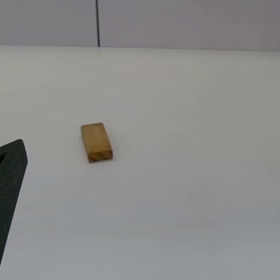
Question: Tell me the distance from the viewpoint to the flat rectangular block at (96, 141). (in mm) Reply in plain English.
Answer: Estimated at 428 mm.

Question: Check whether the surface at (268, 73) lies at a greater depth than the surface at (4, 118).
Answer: Yes

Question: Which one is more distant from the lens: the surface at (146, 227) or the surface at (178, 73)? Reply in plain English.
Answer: Farther: the surface at (178, 73)

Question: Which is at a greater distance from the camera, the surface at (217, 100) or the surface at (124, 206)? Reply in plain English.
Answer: The surface at (217, 100) lies farther out.

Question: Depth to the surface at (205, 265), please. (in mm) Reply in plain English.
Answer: It's about 309 mm away.

